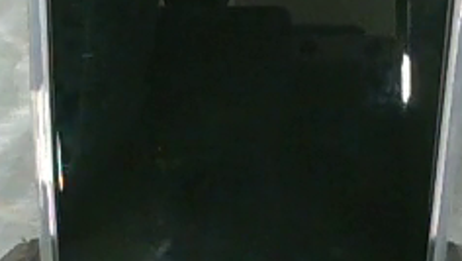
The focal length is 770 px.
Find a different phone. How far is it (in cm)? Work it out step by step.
Location: (247, 177)
Endpoints: (39, 190), (449, 213)
Span in pixels = sqrt((449 - 39)**2 + (213 - 190)**2) = 411 px
Real span ~ 7.5 cm
Depth = focal length * real span / span in pixels = 770 * 7.5 / 411 = 14.1 cm
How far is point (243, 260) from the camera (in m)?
0.14
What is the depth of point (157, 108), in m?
0.13
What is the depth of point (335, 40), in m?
0.13
